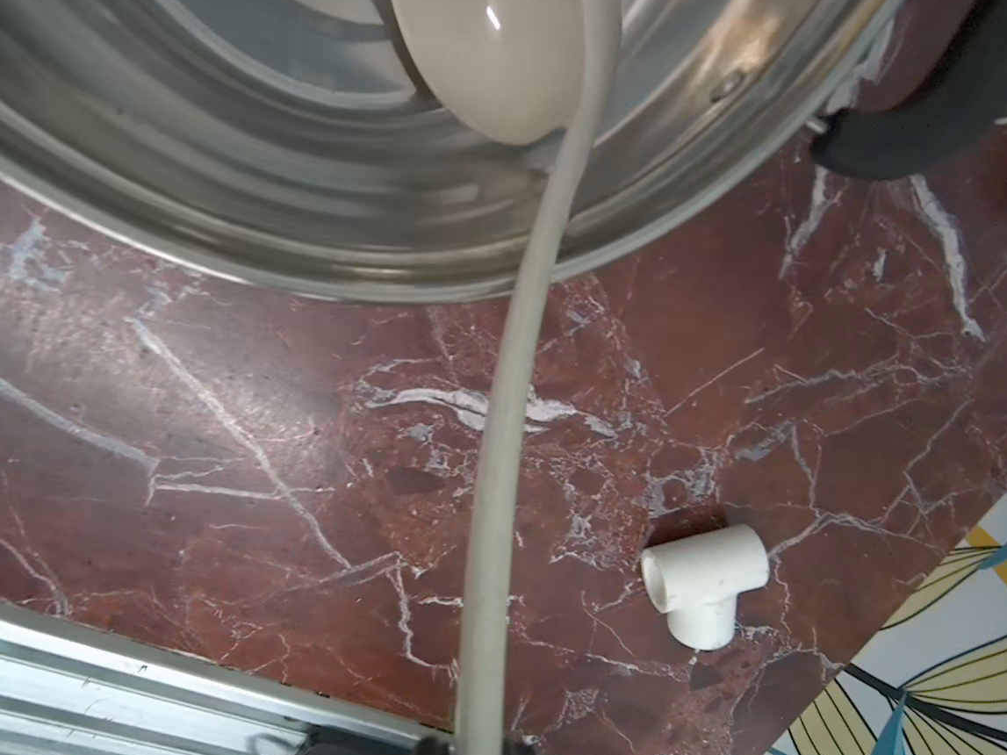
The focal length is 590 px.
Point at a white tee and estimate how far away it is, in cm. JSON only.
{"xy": [707, 581], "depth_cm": 32.4}
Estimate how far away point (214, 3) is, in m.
0.20
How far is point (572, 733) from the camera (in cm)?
40.4
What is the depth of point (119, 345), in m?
0.23
